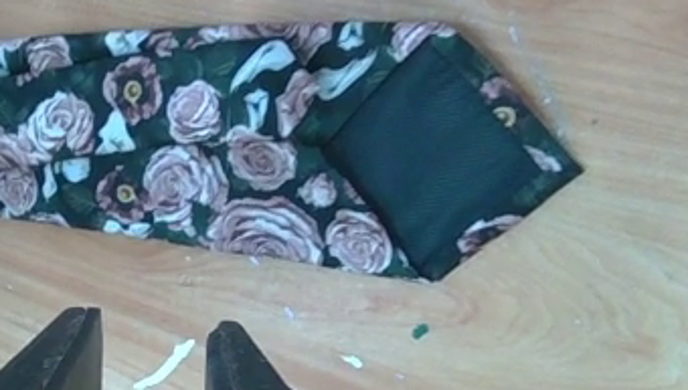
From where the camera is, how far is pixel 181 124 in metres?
0.281

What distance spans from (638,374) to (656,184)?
55 mm

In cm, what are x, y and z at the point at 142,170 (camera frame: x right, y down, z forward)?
(-6.9, -0.8, 29.2)

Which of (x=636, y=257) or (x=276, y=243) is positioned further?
(x=276, y=243)

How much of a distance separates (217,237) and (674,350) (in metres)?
0.139

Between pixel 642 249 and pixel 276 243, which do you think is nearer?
pixel 642 249

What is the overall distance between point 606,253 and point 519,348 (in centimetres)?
3.8

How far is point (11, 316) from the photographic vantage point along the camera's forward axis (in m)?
0.329

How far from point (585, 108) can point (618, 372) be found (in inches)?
3.03

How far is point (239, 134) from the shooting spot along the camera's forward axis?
27.8 centimetres

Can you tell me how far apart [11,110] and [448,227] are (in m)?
0.160

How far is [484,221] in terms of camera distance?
0.872 ft

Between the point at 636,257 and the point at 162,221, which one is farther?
the point at 162,221

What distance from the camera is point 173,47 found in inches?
11.13

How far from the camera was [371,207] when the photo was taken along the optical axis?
0.897 ft

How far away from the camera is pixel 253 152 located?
0.915 ft

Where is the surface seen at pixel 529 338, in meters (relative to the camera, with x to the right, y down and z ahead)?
(0.053, 0.043, 0.272)

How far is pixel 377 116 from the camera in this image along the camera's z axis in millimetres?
267

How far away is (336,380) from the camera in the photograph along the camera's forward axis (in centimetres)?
29.2

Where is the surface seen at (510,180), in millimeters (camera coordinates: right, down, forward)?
(46, -4, 261)

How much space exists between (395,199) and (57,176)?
12.2 centimetres
